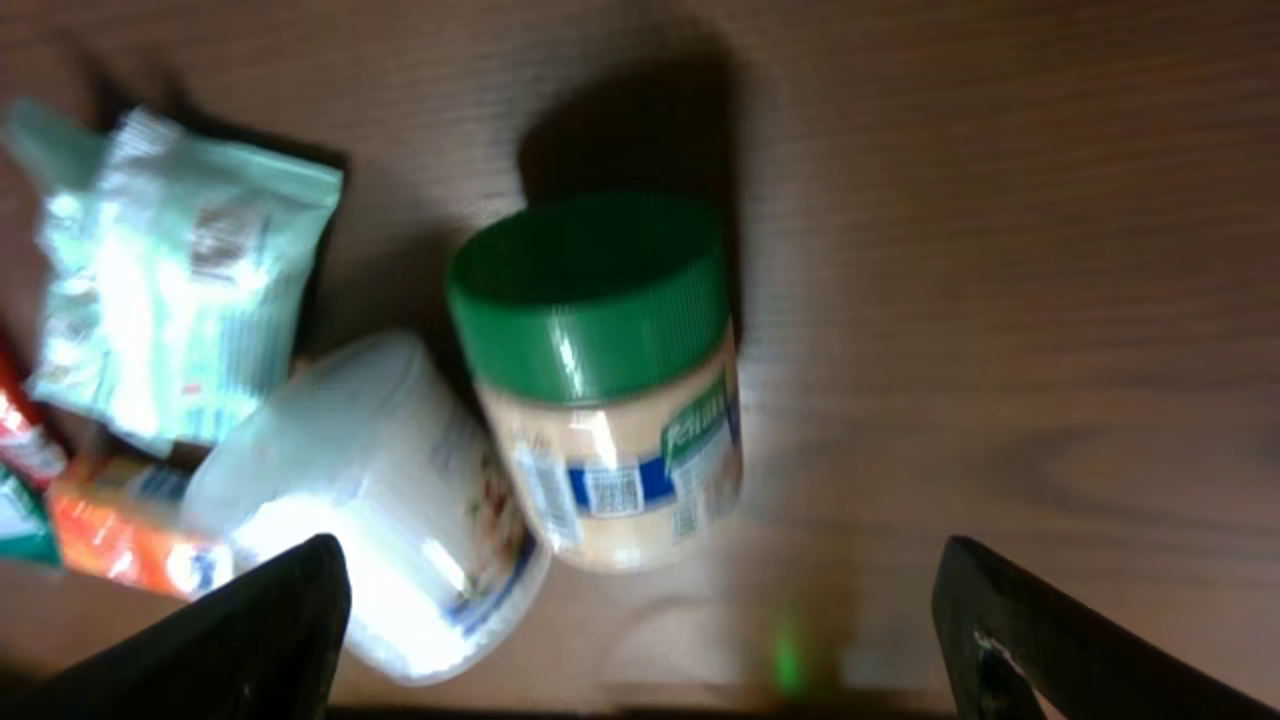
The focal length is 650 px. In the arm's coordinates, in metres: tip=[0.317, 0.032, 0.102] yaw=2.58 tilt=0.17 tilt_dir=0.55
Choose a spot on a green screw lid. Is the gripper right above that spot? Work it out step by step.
Green screw lid: at (589, 299)
Spot straight below the gripper: (653, 381)
Gap right in the image ≈ -0.013 m
Gap up in the image ≈ 0.019 m
Image right, in the arm's axes = (cos(yaw), sin(yaw)) = (cos(2.58), sin(2.58)) = (-0.846, 0.533)
Image up, in the arm's axes = (-sin(yaw), cos(yaw)) = (-0.533, -0.846)
Move = gap right × image right + gap up × image up = -0.013 × (-0.846, 0.533) + 0.019 × (-0.533, -0.846) = (0.001, -0.023) m
Target = tip + move = (0.317, 0.032) + (0.001, -0.023) = (0.318, 0.009) m
Length of the move = √(0.001² + (-0.023)²) = 0.023 m
Lined up (within 0.02 m)? 0.023 ≥ 0.02, so no
